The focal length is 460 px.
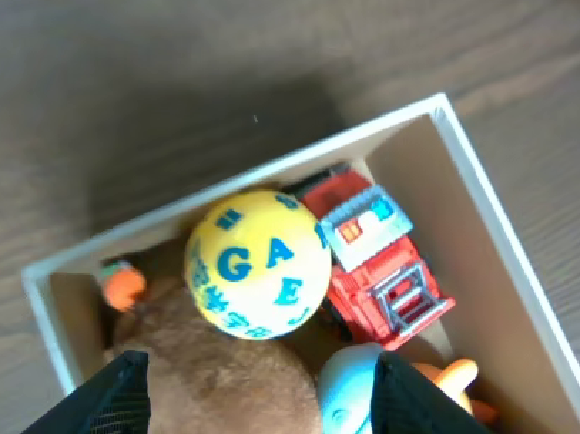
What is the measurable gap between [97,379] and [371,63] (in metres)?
0.282

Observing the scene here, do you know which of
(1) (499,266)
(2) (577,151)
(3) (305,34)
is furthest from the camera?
(2) (577,151)

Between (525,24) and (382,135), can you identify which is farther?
(525,24)

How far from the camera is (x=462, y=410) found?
0.072 meters

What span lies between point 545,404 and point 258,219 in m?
0.160

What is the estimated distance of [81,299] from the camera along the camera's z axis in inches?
8.23

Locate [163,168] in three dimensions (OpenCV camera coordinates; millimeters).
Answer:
(-78, -30, 277)

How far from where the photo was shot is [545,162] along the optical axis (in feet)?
1.070

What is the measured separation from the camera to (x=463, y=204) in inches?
8.37

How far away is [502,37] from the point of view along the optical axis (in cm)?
33.2

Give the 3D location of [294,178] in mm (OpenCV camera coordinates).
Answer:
(2, -19, 232)

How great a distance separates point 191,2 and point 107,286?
19.1 cm

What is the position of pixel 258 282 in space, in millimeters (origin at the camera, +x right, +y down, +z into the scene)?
(-13, 27, 191)

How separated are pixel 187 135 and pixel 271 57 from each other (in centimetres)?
7.6

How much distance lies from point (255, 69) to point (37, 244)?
17.1 centimetres

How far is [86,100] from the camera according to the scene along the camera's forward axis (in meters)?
0.273

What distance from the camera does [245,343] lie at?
0.203 metres

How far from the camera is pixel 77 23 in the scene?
0.278 meters

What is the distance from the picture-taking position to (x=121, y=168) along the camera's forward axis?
272mm

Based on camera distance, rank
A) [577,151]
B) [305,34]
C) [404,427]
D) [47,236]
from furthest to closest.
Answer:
[577,151] → [305,34] → [47,236] → [404,427]

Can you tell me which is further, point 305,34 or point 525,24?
point 525,24

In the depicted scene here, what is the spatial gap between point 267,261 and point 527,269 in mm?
107

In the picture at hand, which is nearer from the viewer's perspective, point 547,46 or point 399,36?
point 399,36
